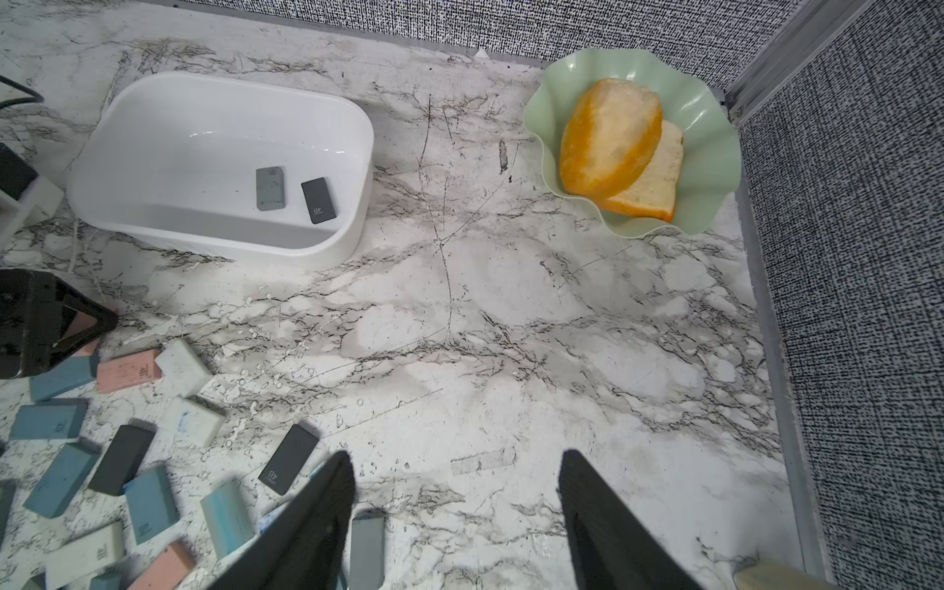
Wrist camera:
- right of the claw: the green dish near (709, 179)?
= Yes
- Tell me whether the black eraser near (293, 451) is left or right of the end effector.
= left
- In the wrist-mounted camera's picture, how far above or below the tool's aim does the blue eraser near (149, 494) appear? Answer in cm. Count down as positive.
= 16.5
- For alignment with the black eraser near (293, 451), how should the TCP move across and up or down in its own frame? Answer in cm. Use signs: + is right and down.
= (-14.1, 15.2)
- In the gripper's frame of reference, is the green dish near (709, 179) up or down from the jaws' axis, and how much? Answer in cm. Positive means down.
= -2.6
